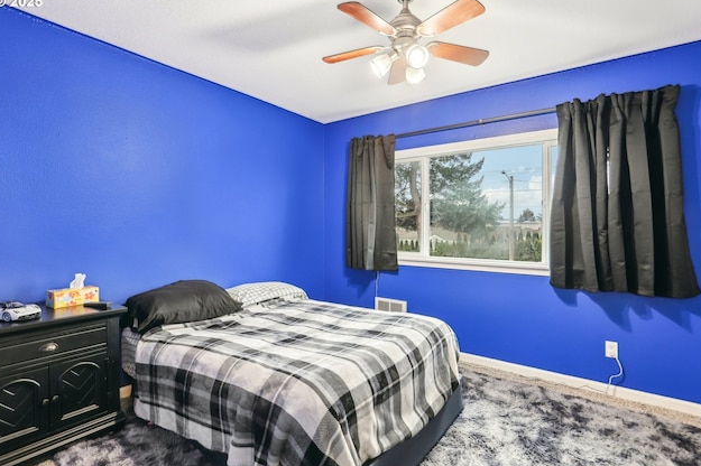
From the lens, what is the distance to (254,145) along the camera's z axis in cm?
362

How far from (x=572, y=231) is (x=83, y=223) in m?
3.60

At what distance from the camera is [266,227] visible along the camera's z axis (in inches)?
149

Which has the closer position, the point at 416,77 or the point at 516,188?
the point at 416,77

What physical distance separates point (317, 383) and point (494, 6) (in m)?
2.29

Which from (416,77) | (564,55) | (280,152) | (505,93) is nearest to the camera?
(416,77)

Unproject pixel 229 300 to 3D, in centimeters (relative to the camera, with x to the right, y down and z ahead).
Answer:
(-93, 52, 283)

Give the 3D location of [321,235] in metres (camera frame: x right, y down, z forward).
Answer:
(-0.36, 0.03, 4.48)

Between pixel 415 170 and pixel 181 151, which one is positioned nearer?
pixel 181 151

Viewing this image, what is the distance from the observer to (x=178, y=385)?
6.49ft

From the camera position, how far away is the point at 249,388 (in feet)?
5.43

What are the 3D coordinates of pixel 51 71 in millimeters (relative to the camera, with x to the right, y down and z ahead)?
(-1891, -1024, 2301)

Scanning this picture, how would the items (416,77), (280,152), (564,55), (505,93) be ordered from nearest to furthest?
(416,77) → (564,55) → (505,93) → (280,152)

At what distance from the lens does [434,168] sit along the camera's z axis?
12.5 feet

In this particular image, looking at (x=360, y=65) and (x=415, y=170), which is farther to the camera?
(x=415, y=170)

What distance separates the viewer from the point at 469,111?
11.3ft

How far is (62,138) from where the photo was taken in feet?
7.72

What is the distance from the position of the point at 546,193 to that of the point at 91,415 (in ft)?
11.8

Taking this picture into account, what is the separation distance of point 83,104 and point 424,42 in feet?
7.78

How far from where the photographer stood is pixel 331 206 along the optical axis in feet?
14.6

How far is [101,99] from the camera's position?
8.32 ft

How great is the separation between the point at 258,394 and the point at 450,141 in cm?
290

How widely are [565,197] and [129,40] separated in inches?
135
